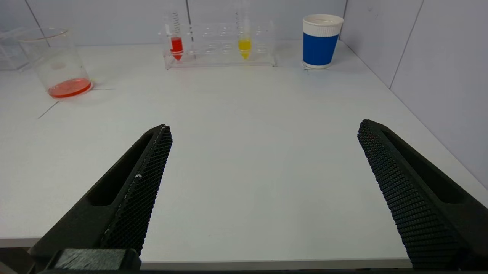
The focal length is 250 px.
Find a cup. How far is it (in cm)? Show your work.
Location: (322, 25)
Opposite edges: (303, 41), (337, 41)
Size in pixels = 337 - 303 = 34 px
Real size ~ 6.4 cm
Depth = focal length * real size / size in pixels = 250 * 6.4 / 34 = 47.1 cm
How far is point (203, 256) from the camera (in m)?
0.215
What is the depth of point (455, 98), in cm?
30.2
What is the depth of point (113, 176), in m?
0.089
